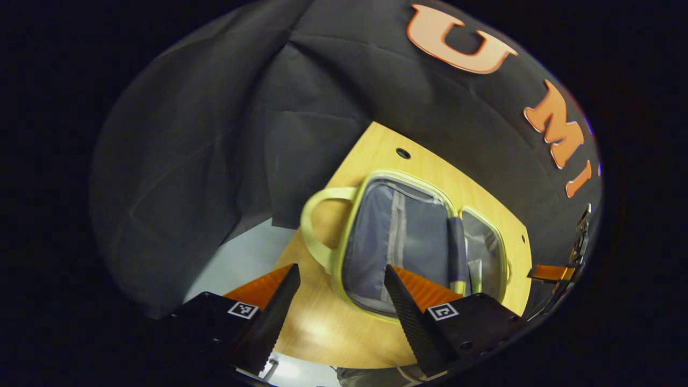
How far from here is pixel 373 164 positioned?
17.43 inches

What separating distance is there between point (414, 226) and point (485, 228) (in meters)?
0.279

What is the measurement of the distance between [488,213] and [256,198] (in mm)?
1080

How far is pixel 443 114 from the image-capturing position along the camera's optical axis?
0.449 metres

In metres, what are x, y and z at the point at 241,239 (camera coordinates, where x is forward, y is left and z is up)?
(0.901, 0.631, -0.295)

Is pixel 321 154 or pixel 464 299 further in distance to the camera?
pixel 321 154

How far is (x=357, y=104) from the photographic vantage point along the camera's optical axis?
1.794 feet

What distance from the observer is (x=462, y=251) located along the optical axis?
0.852 ft

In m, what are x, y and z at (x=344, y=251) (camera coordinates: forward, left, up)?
(0.218, -0.002, -0.082)

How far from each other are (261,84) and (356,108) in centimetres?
35.6

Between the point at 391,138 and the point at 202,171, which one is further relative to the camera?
the point at 391,138

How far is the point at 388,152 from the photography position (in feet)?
1.649

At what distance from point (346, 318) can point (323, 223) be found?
0.595 feet

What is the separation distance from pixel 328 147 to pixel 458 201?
0.542 m

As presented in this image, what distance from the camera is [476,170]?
1.845 feet

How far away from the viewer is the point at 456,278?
224mm

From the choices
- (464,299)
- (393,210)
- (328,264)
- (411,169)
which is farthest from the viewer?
(411,169)

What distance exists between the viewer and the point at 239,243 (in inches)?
34.78

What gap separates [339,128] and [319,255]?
1.833ft

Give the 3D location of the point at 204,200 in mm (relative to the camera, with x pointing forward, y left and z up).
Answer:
(476, 502, -14)

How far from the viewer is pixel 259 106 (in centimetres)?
45.9

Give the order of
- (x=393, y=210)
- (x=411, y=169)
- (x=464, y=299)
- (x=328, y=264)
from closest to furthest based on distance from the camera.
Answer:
(x=464, y=299)
(x=328, y=264)
(x=393, y=210)
(x=411, y=169)

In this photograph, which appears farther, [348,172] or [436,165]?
[436,165]
